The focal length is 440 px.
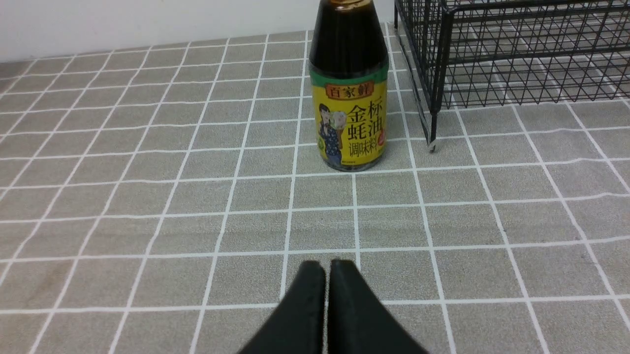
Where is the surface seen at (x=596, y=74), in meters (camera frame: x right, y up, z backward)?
(0.279, 0.108, -0.447)

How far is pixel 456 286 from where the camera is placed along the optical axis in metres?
0.276

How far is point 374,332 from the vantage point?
8.0cm

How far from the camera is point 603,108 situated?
40.4 cm

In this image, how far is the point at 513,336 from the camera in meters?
0.250

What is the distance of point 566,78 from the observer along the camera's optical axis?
1.462 feet

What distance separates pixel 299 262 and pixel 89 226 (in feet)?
0.554

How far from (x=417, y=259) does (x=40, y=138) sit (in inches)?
15.05

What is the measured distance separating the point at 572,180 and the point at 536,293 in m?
0.116

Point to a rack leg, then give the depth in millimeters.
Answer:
[431,132], 367 millimeters

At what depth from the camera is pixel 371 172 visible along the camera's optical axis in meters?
0.364

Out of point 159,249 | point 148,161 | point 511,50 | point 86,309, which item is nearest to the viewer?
point 86,309

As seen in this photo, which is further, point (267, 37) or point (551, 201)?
point (267, 37)

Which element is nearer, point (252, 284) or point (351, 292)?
point (351, 292)

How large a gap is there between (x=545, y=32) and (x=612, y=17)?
8.8 cm

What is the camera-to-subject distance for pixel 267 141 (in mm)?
407

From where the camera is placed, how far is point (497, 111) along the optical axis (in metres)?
0.414

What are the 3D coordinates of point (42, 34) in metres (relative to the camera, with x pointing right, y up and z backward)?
(-0.350, 0.189, -0.567)
